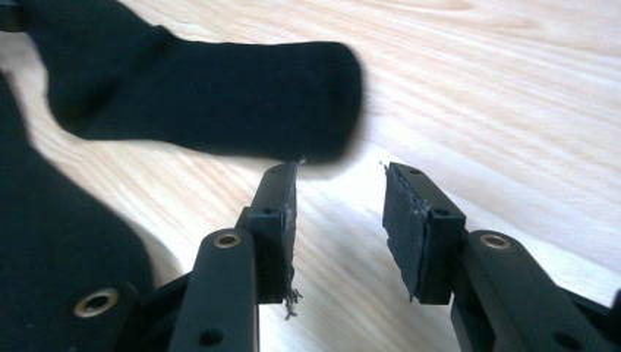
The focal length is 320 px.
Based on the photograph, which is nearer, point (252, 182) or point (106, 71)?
point (252, 182)

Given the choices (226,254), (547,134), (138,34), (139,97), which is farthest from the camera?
(138,34)

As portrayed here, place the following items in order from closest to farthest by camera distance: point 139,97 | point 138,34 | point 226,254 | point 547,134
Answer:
point 226,254
point 547,134
point 139,97
point 138,34

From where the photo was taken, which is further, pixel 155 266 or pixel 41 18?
pixel 41 18

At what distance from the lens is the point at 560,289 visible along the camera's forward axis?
0.06 metres

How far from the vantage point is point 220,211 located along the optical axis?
152 mm

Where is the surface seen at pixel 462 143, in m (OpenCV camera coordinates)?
(0.070, -0.015, 0.147)

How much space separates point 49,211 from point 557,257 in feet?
0.77

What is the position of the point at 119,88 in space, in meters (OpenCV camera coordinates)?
(-0.119, -0.054, 0.197)

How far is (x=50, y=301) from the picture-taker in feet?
0.42

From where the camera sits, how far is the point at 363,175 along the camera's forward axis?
0.15m

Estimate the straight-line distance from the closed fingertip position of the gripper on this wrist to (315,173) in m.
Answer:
0.04

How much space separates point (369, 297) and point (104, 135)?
6.80 inches

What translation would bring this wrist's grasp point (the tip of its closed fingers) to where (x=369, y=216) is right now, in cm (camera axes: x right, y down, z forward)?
(1.7, 1.1, 2.6)

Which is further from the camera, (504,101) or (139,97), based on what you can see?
(139,97)

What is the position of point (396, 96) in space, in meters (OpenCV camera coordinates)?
(0.045, -0.041, 0.166)

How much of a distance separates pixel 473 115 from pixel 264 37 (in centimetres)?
13.5

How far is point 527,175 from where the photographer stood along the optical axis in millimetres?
135

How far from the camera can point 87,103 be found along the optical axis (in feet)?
0.64

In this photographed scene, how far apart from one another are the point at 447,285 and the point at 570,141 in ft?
0.36

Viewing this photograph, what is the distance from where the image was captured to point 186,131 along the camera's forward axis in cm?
17.5

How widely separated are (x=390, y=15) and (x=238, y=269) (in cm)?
18.8

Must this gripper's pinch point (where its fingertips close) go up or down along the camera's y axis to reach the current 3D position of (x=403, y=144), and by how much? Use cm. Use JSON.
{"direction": "up", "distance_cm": 2.1}

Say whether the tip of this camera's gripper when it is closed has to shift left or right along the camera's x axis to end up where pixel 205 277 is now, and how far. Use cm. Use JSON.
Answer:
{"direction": "left", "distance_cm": 2.8}

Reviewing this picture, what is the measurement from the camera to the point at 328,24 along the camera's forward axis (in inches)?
7.91

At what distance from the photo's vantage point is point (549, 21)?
0.563 ft

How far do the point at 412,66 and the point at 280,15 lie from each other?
0.322ft
